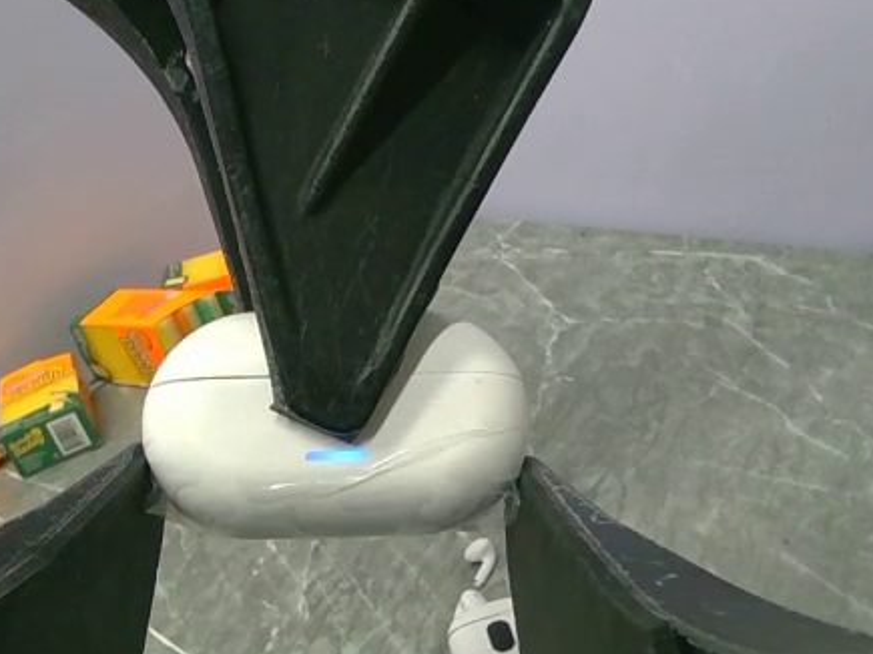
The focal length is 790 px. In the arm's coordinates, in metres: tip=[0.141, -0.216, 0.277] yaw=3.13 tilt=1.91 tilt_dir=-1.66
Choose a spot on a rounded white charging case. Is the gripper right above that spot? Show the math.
Rounded white charging case: at (247, 472)
Where the gripper would land: (341, 469)
Offset right in the image ≈ -0.011 m
Offset up in the image ≈ -0.018 m
Image right, in the arm's axes = (cos(yaw), sin(yaw)) = (cos(3.13), sin(3.13)) = (-1.000, 0.012)
Image up, in the arm's axes = (-sin(yaw), cos(yaw)) = (-0.012, -1.000)
Move = offset right × image right + offset up × image up = -0.011 × (-1.000, 0.012) + (-0.018) × (-0.012, -1.000) = (0.011, 0.018) m
New position = tip + move = (0.141, -0.216) + (0.011, 0.018) = (0.152, -0.198) m
Distance to move = √(0.011² + 0.018²) = 0.021 m
Lined up (within 0.02 m)? 0.021 ≥ 0.02, so no
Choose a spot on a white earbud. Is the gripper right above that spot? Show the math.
White earbud: at (480, 552)
Where the gripper would land: (341, 469)
Offset right in the image ≈ 0.015 m
Offset up in the image ≈ 0.236 m (measured in the arm's xy plane; from this camera angle, the point appears below the landing spot)
Image right, in the arm's axes = (cos(yaw), sin(yaw)) = (cos(3.13), sin(3.13)) = (-1.000, 0.012)
Image up, in the arm's axes = (-sin(yaw), cos(yaw)) = (-0.012, -1.000)
Move = offset right × image right + offset up × image up = 0.015 × (-1.000, 0.012) + 0.236 × (-0.012, -1.000) = (-0.018, -0.236) m
New position = tip + move = (0.141, -0.216) + (-0.018, -0.236) = (0.123, -0.452) m
Distance to move = √((-0.018)² + (-0.236)²) = 0.237 m
Lined up (within 0.02 m)? 0.237 ≥ 0.02, so no
